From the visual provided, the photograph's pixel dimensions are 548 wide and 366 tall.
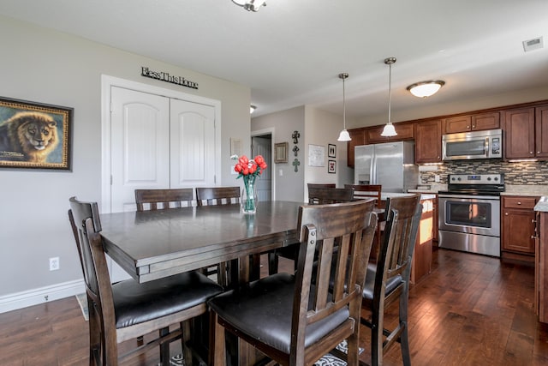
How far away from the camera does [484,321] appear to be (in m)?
1.99

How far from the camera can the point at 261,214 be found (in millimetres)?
1695

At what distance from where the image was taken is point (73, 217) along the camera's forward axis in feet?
3.90

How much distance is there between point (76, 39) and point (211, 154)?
1.76m

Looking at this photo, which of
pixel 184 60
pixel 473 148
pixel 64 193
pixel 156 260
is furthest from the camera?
pixel 473 148

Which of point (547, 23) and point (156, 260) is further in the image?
point (547, 23)

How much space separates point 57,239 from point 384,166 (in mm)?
4621

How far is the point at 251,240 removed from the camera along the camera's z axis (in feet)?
3.43

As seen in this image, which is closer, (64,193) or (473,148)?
(64,193)

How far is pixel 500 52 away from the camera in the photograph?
2.75 metres

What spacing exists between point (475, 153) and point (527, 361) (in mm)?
3285

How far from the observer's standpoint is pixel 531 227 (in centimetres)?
337

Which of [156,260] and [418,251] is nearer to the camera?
[156,260]

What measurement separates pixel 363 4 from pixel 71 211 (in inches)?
93.7

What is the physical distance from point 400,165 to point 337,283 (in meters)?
4.09

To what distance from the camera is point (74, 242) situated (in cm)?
253

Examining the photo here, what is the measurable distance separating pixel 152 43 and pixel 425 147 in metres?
4.33

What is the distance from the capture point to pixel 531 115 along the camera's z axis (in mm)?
3594

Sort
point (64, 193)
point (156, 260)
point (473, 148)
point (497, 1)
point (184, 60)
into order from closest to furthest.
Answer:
point (156, 260)
point (497, 1)
point (64, 193)
point (184, 60)
point (473, 148)

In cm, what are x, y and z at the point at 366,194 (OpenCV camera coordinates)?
(115, 14, 325)

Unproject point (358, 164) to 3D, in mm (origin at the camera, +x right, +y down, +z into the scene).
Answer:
(1618, -361, 5059)

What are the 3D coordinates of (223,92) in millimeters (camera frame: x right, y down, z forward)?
(-689, -1248, 3627)

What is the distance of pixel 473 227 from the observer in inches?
150
